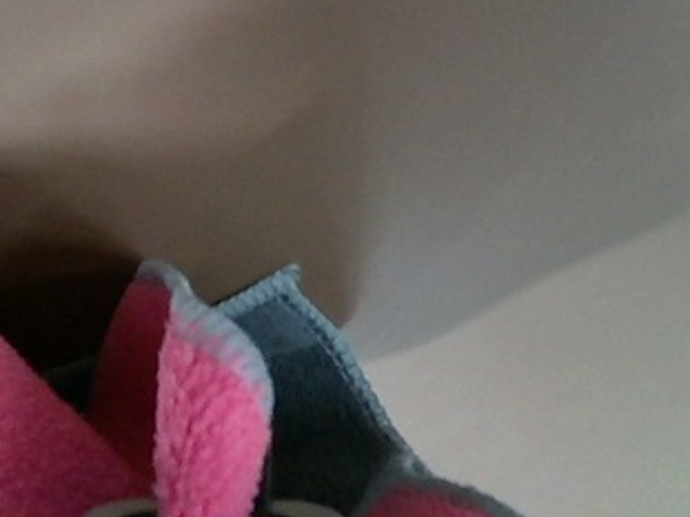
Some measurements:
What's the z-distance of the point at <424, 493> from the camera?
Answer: 6.0 in or so.
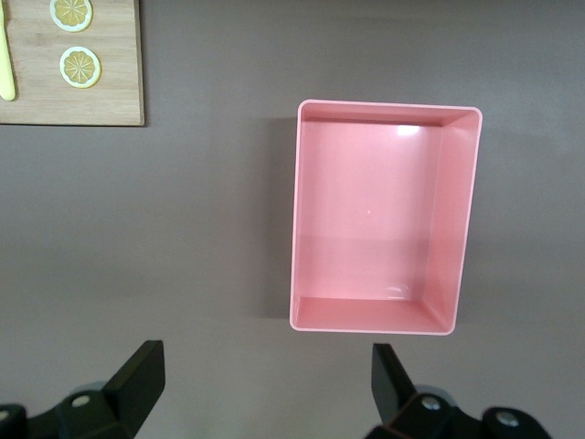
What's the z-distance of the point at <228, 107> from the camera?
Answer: 21.7 in or so.
